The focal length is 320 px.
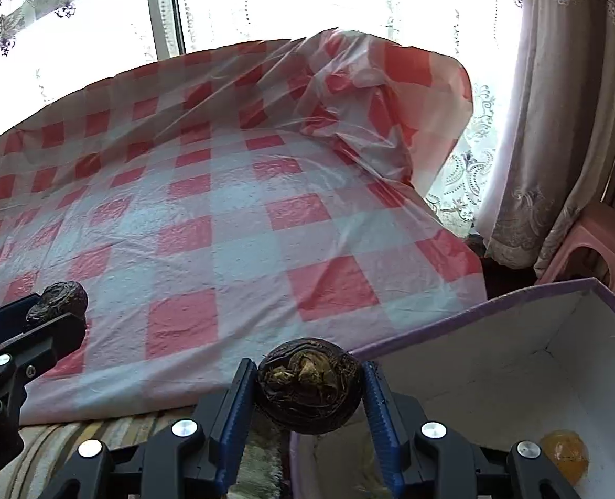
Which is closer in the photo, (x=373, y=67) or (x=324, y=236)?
(x=324, y=236)

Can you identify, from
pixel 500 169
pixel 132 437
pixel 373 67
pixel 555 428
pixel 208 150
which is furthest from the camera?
pixel 500 169

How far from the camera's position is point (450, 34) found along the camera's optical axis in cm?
67.4

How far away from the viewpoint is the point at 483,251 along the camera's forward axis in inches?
45.18

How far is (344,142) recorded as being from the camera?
0.400 metres

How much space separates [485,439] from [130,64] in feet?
3.187

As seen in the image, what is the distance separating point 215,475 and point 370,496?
18.3cm

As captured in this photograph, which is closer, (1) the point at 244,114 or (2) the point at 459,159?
(1) the point at 244,114

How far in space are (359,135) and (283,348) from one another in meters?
0.322

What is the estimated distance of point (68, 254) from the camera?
0.992 feet

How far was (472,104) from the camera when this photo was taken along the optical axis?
334 millimetres

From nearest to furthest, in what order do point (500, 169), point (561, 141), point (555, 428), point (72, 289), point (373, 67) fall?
point (72, 289) < point (555, 428) < point (373, 67) < point (561, 141) < point (500, 169)

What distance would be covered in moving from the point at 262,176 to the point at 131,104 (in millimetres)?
406

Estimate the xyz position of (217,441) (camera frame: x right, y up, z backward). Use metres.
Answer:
(-0.023, -0.048, -0.069)

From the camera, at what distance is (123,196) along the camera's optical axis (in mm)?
395

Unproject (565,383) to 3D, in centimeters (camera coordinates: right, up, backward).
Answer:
(28.6, -13.6, -24.8)

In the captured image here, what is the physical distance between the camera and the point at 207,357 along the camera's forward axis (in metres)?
0.192

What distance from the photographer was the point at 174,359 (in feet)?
0.625

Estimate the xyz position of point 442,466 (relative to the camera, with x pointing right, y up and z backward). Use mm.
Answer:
(31, -48, -56)

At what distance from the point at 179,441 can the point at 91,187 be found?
52.8cm

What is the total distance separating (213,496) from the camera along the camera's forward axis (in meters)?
0.057

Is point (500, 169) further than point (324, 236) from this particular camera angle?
Yes

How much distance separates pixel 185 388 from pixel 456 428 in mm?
233
